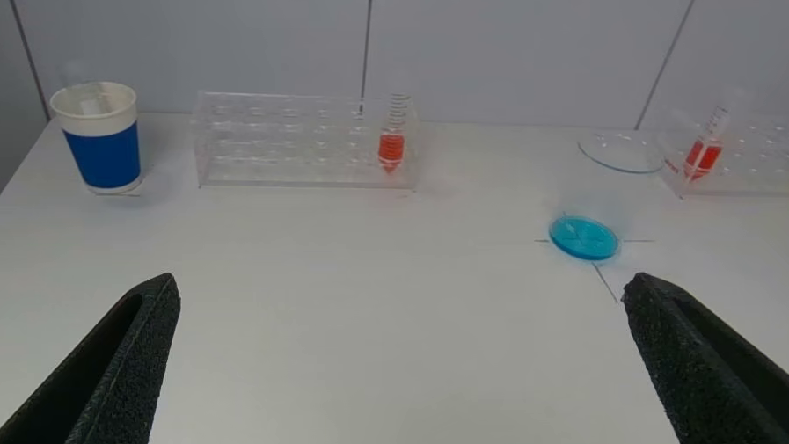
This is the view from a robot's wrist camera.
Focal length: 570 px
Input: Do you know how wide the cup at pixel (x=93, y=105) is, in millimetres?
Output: About 66 millimetres, judging by the image.
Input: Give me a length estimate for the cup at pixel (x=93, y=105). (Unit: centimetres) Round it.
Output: I'd put the cup at pixel (x=93, y=105) at 11 centimetres.
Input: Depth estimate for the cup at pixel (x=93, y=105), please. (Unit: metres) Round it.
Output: I'd estimate 0.57 metres.
